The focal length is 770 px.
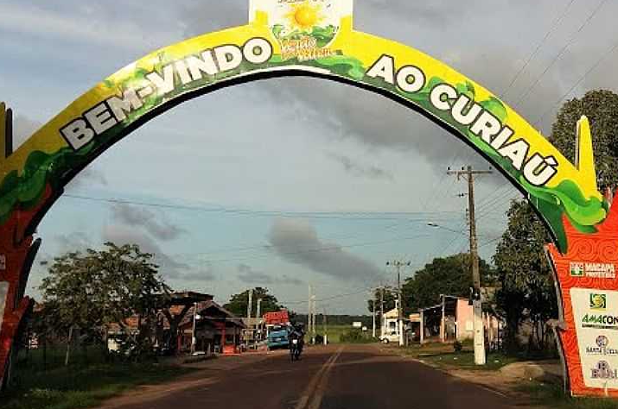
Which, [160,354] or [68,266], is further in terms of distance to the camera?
[160,354]

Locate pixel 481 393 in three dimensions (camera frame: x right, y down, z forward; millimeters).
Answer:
(4558, 4979, 20184)

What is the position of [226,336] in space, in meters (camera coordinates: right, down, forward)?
(-8.26, 13.27, 77.52)

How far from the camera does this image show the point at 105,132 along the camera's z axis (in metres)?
19.1

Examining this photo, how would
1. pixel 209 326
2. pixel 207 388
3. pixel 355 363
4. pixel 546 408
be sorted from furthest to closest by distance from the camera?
pixel 209 326 > pixel 355 363 > pixel 207 388 > pixel 546 408

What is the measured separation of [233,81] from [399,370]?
16524 mm

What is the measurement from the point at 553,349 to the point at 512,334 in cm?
294

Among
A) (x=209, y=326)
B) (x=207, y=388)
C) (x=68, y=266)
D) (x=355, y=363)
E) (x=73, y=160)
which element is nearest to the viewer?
(x=73, y=160)

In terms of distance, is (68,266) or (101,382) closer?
(101,382)

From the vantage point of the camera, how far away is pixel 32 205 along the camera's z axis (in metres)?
18.7

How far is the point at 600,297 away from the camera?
17400mm

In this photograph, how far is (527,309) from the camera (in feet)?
126

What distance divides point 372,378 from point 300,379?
249 cm

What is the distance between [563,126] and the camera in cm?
3254

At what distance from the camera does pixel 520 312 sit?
3912 cm

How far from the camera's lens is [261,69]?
19.4 metres

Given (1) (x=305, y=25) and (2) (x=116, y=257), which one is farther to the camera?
(2) (x=116, y=257)

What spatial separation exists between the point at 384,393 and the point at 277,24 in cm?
980

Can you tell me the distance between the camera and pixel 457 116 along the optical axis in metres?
18.8

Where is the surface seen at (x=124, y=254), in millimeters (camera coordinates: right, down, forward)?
(-7576, 2081, 31775)

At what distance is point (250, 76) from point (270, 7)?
1814mm

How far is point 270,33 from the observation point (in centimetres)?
1948

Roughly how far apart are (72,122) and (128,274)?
13.3 metres
